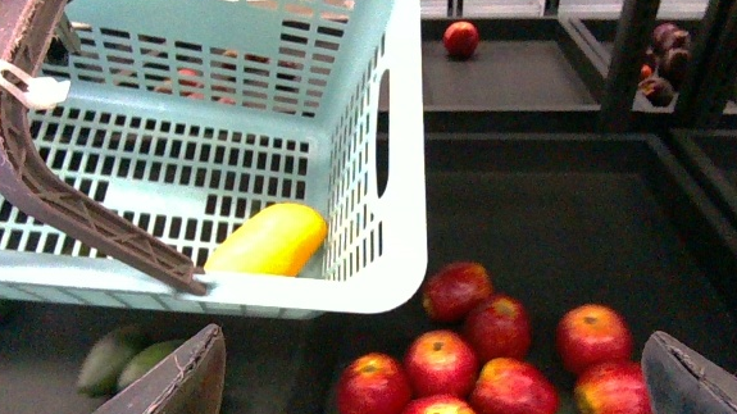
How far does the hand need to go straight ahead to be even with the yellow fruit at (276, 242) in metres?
Roughly 0.284 m
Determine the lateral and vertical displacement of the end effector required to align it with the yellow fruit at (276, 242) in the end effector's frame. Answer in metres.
Left: 0.104 m / down: 0.148 m
